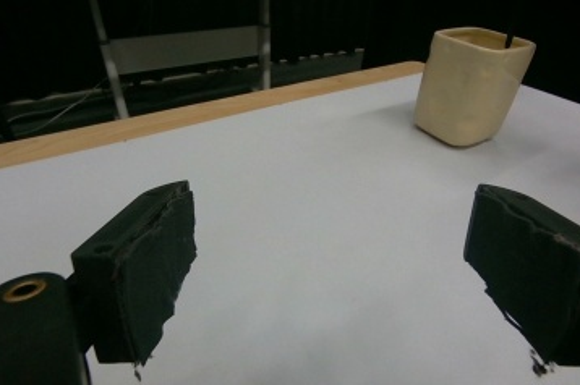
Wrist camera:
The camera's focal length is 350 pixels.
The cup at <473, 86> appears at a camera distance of 35.3 cm.
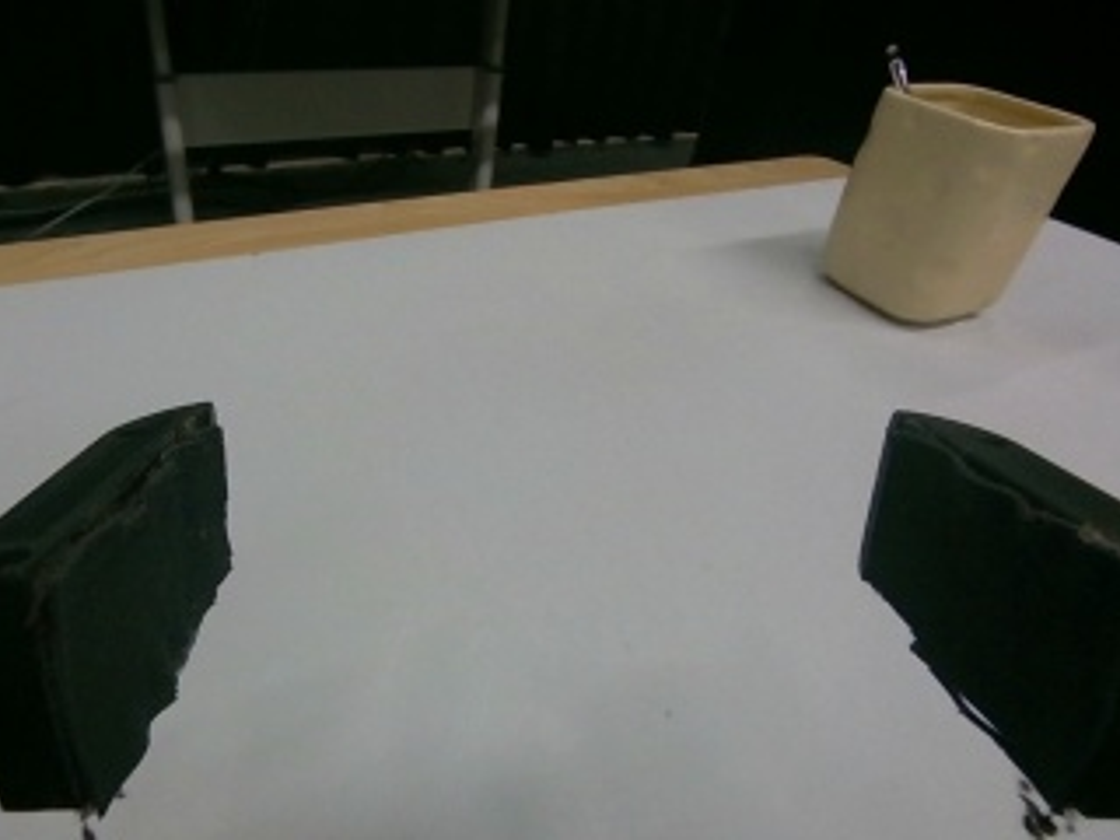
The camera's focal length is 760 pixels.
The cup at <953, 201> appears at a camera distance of 38.1 cm.
